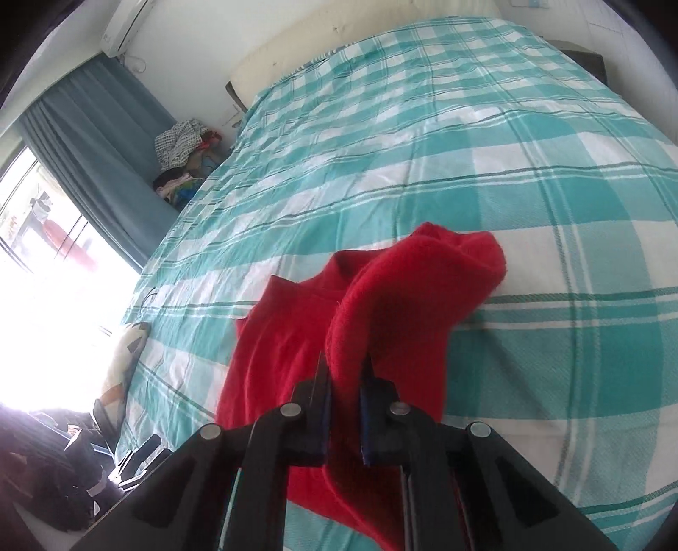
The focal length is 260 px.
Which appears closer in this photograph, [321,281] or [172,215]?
[321,281]

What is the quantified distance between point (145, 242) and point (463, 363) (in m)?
2.024

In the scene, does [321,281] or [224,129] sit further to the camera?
[224,129]

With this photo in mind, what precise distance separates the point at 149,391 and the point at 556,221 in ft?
2.399

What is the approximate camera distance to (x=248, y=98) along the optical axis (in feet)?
4.194

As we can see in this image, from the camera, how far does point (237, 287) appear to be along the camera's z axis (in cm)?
40.0

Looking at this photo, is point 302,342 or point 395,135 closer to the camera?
point 302,342

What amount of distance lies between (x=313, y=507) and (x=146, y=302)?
0.865 metres

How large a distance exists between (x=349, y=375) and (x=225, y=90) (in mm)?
2138

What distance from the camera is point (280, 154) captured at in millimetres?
722

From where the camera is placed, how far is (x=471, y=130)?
12.61 inches

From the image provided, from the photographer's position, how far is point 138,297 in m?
0.788

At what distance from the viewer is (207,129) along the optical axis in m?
1.671

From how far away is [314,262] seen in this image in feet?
1.086

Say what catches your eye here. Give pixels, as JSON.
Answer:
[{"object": "red sweater", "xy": [373, 322]}]

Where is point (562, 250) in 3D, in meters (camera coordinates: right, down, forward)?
(0.195, -0.036, 0.168)

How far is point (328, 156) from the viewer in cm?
52.2

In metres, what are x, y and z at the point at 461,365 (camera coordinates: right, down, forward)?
(0.092, 0.057, 0.182)
